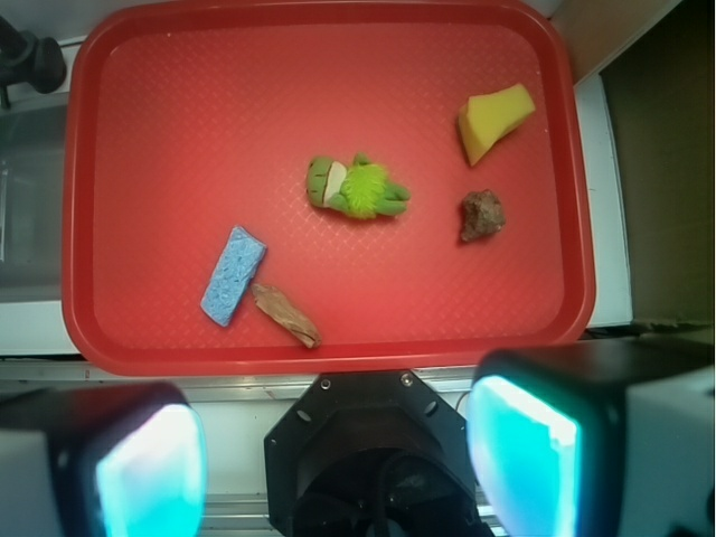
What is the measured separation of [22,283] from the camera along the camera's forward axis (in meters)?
0.274

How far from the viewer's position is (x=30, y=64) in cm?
26.1

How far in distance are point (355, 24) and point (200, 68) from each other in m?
0.130

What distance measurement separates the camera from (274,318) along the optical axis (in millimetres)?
258

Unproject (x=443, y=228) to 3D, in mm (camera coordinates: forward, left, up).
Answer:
(284, -80, 35)

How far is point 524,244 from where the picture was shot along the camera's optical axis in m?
0.285

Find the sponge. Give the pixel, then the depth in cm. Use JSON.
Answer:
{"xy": [495, 121], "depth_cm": 26.7}

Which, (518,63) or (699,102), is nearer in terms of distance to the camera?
(699,102)

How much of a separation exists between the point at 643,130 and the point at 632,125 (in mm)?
12

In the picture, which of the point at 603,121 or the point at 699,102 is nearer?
the point at 699,102

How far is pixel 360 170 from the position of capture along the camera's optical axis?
0.255 meters

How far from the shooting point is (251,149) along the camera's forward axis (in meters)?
0.283

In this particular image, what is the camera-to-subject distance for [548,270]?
0.284 metres

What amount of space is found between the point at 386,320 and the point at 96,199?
0.243 metres

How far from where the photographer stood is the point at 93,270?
0.273 m

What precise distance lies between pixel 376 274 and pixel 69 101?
0.278 m

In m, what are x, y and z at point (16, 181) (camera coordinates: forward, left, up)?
(0.278, 0.265, 0.075)

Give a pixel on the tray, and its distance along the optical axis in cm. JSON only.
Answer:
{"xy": [101, 223], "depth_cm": 27.6}
